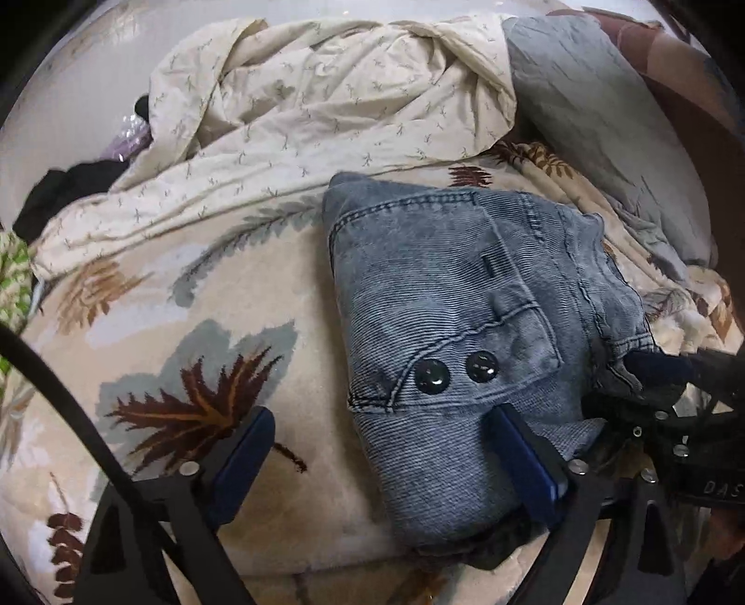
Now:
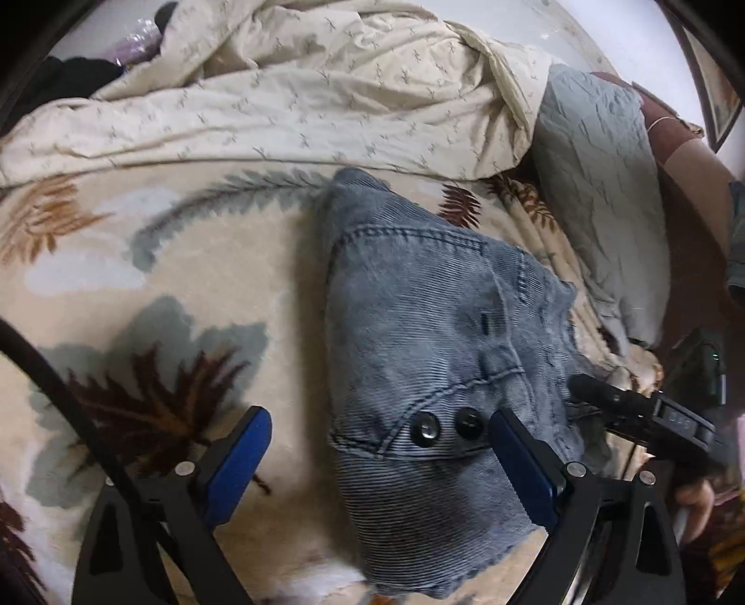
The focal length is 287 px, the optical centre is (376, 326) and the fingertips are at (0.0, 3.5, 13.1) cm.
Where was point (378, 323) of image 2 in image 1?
[371, 286]
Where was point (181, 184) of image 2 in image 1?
[207, 236]
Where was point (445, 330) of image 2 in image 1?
[447, 281]
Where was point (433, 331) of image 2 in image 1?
[433, 284]
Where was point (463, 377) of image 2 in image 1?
[473, 323]
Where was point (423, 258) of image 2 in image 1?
[408, 222]
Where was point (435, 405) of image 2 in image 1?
[440, 352]
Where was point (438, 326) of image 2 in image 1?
[438, 278]
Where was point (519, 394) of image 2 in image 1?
[534, 328]
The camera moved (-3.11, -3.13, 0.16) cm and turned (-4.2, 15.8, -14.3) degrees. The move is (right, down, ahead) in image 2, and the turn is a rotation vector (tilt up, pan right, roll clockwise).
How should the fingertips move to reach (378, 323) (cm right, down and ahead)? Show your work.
In image 1: (371, 286)
Lens distortion: small
With the camera's turn undone = (371, 286) rotated by (4.2, -15.8, 14.3) degrees = (303, 252)
Parallax in x = 303 − 378 = -75 px
Pixels from centre = 303 − 376 = -73 px
Depth = (focal length × move right − pixels from centre × move ahead) ÷ parallax = (287 × (-3.11) − (-73) × 0.16) ÷ (-75) = (-892.57 − (-11.68)) ÷ (-75) = -880.89 ÷ (-75) = 11.7 cm
Right of the camera = (x − centre x) × depth ÷ focal length = (378 − 376) × 11.7 ÷ 287 = 0.1 cm
Down from the camera = (y − centre y) × depth ÷ focal length = (323 − 326) × 11.7 ÷ 287 = -0.1 cm
Offset = (right, down, depth) − fingertips = (0.1, -0.1, 11.7) − (0.0, 3.5, 13.1) = (0.1, -3.6, -1.4) cm
Between the fingers? no
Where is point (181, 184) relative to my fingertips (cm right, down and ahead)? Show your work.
In image 1: (207, 236)
Lens distortion: too large to triangulate
Depth by eye ≈ 17.0 cm
Right of the camera ≈ -15.7 cm
Down from the camera ≈ -11.4 cm
Offset = (right, down, depth) − fingertips = (-15.7, -11.4, 17.0) − (0.0, 3.5, 13.1) = (-15.7, -14.9, 3.9) cm
Between the fingers? no
